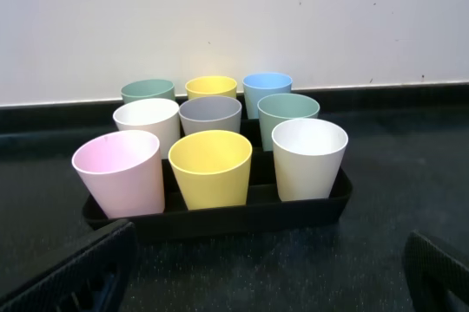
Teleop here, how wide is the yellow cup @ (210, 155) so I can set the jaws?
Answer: About 2.6 in.
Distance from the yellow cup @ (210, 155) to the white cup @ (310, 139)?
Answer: Straight line: 4.3 in.
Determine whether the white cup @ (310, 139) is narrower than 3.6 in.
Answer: yes
